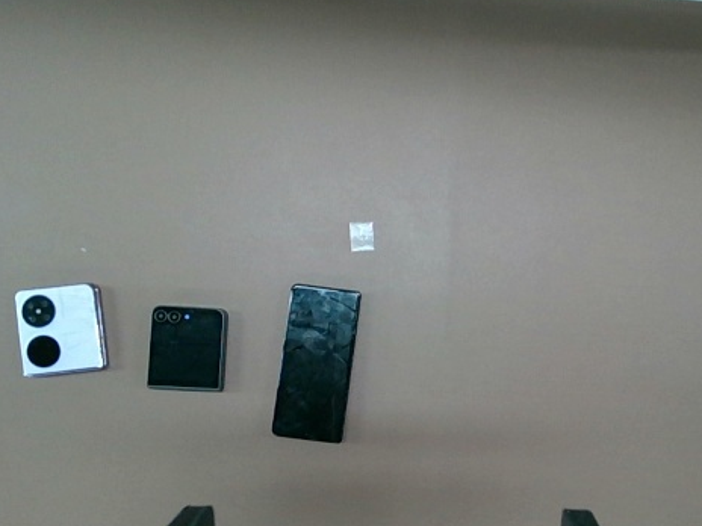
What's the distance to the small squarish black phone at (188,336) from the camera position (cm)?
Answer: Approximately 58.4cm.
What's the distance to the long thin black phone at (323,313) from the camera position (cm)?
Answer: Approximately 60.1cm.
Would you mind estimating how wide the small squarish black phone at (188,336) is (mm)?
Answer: I'd say 73mm.
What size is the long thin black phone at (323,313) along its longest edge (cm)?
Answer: About 15.7cm.
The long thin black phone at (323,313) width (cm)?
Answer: 6.8cm or so.
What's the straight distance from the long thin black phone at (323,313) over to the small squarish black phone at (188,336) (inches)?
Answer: 5.3in or so.
